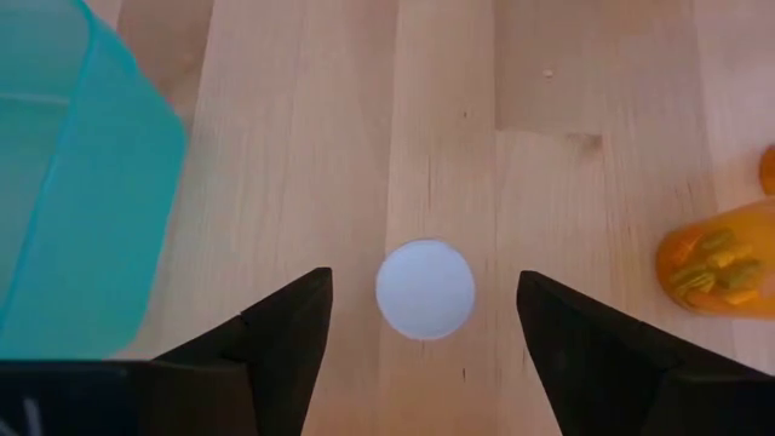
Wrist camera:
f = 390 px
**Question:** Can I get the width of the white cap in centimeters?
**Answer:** 2.6

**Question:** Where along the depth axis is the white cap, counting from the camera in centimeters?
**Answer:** 10.4

